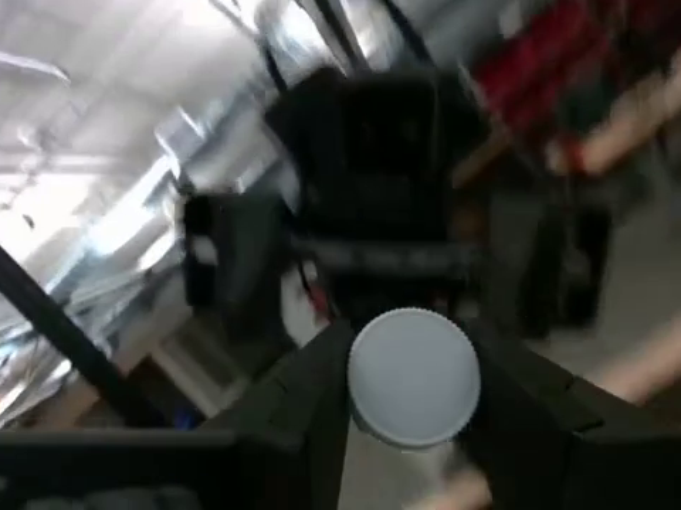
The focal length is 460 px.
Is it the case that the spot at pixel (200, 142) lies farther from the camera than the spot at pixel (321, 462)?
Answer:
Yes
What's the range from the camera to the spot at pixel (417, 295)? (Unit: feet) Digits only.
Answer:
0.7
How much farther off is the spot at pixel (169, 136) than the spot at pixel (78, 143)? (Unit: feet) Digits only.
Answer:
2.0
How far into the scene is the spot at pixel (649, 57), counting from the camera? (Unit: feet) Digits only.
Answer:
9.5
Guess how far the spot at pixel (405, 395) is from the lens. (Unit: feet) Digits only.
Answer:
0.3
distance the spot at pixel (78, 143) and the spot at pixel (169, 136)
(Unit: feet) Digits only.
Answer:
2.5
